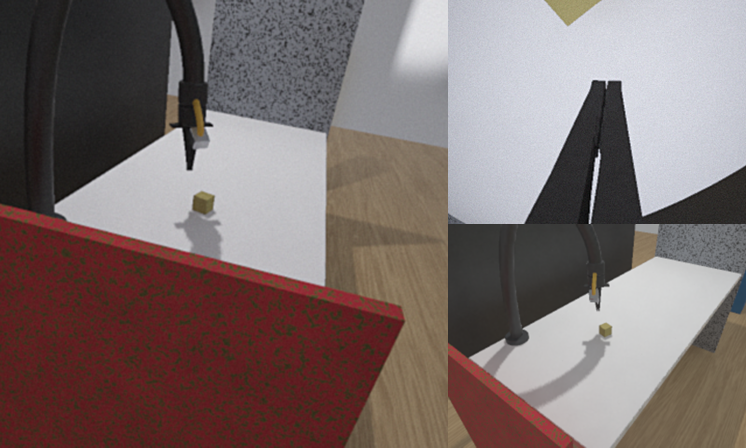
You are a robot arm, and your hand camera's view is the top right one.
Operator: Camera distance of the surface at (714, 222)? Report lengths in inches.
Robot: 19.0 inches
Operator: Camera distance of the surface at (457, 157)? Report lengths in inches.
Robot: 15.5 inches
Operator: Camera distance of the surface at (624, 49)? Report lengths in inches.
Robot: 7.5 inches
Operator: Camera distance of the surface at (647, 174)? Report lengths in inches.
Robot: 12.2 inches
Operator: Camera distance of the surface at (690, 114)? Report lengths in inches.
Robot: 8.9 inches
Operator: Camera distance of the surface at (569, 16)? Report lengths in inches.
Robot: 5.5 inches
